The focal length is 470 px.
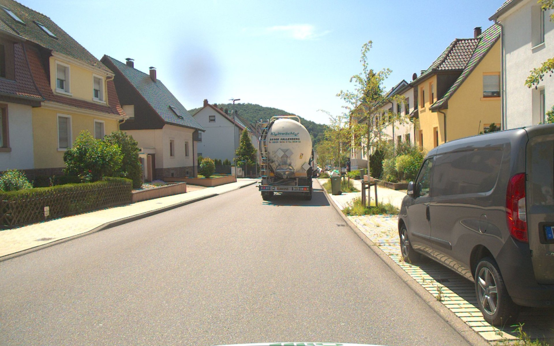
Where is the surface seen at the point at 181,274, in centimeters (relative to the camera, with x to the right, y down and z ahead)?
(-149, 148, 690)

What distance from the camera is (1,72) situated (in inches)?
725

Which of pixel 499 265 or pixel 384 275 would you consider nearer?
pixel 499 265

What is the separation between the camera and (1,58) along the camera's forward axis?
18.4 meters

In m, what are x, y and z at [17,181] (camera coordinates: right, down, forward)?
(-8.37, 0.33, 14.75)

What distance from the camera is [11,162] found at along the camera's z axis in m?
18.7

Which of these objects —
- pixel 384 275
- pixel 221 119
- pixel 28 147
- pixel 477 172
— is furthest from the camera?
pixel 221 119

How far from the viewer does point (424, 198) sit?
676 cm

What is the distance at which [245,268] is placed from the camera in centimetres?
731

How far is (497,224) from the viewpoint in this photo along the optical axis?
433 centimetres

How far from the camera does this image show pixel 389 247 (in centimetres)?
912

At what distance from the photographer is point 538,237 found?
401 centimetres

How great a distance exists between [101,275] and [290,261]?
299 centimetres

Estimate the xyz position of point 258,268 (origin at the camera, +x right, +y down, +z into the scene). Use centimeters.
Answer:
(-36, 148, 731)

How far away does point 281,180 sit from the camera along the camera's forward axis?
21163mm

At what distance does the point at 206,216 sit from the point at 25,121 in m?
9.77

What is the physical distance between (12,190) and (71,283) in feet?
31.7

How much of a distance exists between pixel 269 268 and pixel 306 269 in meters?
0.59

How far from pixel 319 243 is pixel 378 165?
27.7 metres

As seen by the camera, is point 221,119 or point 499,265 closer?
point 499,265

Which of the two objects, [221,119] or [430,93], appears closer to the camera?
[430,93]

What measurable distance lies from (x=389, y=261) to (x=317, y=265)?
1246 mm

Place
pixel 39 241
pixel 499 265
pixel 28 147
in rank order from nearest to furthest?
pixel 499 265 → pixel 39 241 → pixel 28 147
